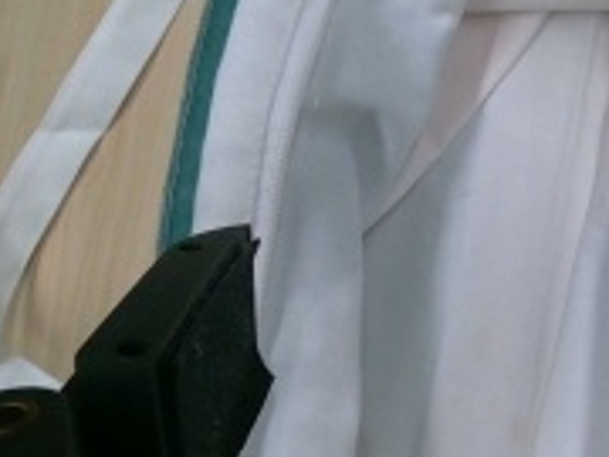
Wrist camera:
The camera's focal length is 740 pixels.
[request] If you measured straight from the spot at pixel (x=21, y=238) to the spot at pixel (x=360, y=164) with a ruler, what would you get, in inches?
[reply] About 6.8 in.
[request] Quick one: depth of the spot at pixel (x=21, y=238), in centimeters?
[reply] About 33.9 cm.
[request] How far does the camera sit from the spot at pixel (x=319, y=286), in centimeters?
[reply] About 23.0 cm.
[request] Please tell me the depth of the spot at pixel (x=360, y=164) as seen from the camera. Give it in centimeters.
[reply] About 23.9 cm.
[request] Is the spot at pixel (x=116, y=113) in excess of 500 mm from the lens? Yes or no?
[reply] No.
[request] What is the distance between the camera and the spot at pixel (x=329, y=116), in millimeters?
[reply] About 228 mm.
